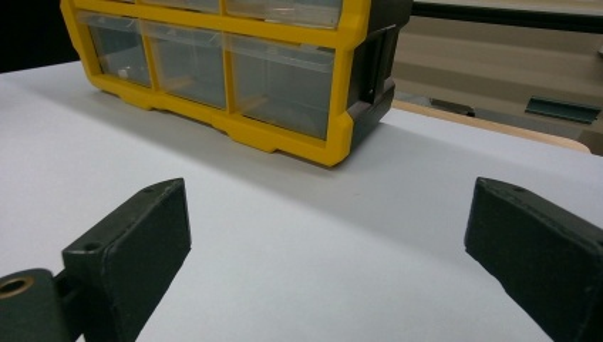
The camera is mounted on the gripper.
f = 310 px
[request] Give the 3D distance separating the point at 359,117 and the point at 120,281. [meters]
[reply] 0.246 metres
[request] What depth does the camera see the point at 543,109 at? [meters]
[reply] 1.187 metres
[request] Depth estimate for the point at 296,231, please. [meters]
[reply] 0.221 metres
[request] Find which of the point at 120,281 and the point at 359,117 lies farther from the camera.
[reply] the point at 359,117
